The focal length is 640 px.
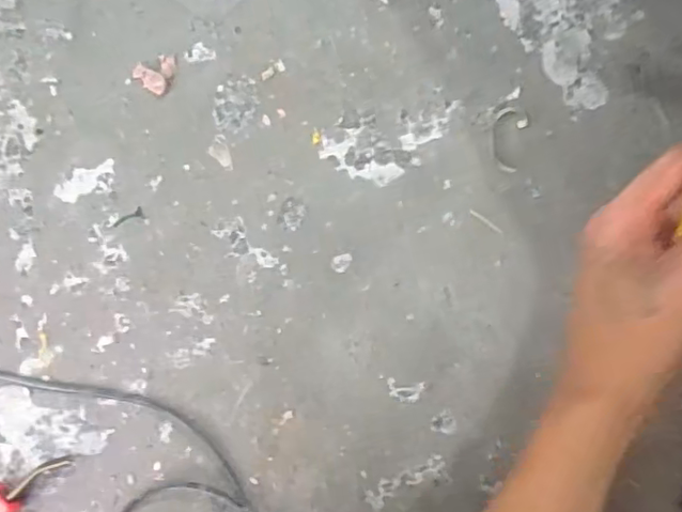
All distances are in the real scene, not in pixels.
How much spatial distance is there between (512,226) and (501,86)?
0.125m

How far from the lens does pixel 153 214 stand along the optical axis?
0.539 metres

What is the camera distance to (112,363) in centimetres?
51.1

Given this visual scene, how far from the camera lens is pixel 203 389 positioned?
0.518m

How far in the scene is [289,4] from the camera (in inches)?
23.43

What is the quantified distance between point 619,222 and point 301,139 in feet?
0.987

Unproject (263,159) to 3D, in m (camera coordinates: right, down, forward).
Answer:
(-0.070, -0.082, 0.563)

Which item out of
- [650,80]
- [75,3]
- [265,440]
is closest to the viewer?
[265,440]

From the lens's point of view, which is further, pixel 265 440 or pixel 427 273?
pixel 427 273

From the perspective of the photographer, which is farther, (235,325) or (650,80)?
(650,80)

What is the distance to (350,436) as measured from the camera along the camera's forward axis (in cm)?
53.2

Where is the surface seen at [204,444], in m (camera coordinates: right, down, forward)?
(-0.113, 0.156, 0.505)

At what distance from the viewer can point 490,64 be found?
61.1 cm

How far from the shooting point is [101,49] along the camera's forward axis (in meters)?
0.566

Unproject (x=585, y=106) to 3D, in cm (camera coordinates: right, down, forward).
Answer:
(21.0, -12.8, 62.0)

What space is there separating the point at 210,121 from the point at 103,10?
143 millimetres

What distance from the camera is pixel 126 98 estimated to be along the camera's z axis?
1.829ft

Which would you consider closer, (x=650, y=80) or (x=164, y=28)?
(x=164, y=28)

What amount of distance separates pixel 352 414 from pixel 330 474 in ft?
0.175

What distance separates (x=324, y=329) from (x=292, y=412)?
7.5cm

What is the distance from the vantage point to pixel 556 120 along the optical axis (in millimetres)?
612

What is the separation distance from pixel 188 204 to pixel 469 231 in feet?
0.805

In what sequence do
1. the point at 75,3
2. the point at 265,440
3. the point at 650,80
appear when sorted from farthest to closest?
1. the point at 650,80
2. the point at 75,3
3. the point at 265,440
